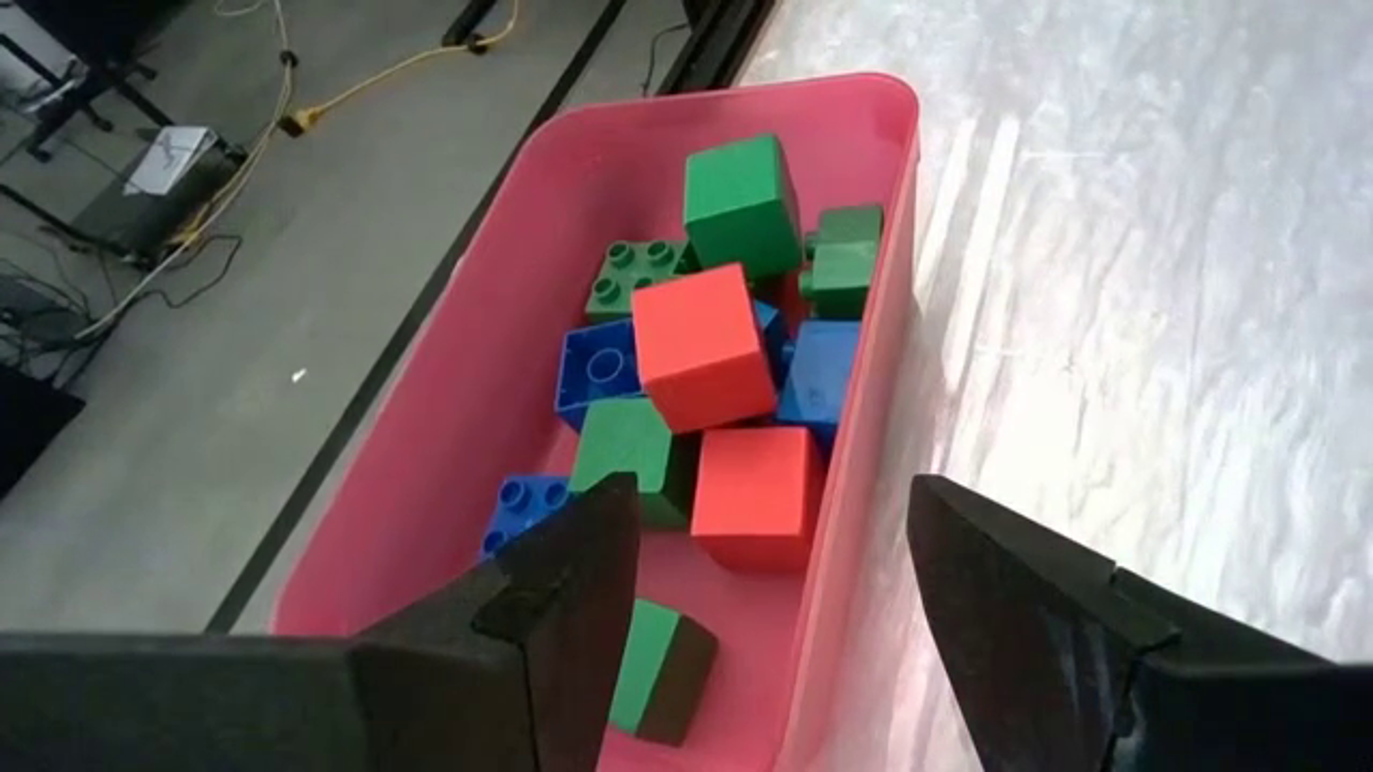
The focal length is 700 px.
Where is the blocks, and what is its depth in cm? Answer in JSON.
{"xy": [700, 350], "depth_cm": 17.1}
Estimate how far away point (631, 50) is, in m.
2.022
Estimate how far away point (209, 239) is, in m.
2.330
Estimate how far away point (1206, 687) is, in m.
0.050
